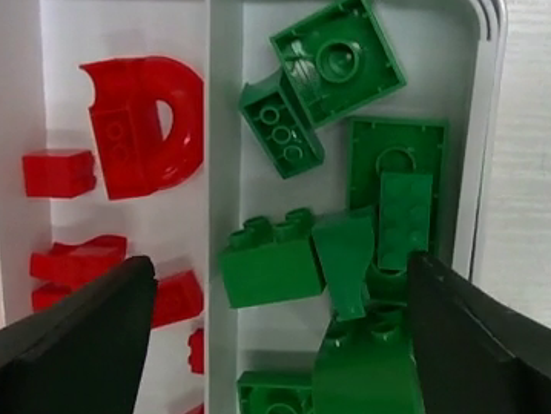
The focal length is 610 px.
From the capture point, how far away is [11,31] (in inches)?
8.48

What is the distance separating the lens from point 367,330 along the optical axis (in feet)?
0.67

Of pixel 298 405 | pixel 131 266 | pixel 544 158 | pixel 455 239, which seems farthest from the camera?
pixel 298 405

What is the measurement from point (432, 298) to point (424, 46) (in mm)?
107

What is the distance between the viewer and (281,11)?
0.677 feet

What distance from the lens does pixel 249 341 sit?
0.24m

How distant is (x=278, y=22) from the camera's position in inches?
8.20

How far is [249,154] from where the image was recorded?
222mm

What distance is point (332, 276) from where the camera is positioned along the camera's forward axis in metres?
0.19

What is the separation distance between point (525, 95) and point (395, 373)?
10.2 centimetres

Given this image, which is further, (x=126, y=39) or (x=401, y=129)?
(x=126, y=39)

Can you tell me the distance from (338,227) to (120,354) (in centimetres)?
8.7

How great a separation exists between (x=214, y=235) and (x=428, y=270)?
0.10m

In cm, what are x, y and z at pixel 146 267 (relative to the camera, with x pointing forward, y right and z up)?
(14.3, -3.0, -1.4)

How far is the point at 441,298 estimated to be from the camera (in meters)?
0.11

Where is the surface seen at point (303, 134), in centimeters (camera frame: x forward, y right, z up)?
(19.8, 0.9, 2.4)

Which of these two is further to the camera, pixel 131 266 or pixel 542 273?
pixel 542 273

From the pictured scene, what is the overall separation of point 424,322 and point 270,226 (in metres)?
0.10

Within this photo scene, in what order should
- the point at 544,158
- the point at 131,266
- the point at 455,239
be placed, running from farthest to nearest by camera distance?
the point at 544,158 > the point at 455,239 > the point at 131,266

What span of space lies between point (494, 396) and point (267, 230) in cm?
13.4

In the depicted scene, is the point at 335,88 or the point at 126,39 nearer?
the point at 335,88

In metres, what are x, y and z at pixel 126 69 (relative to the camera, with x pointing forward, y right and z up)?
(0.209, -0.051, 0.047)

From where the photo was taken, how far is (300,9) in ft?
0.67
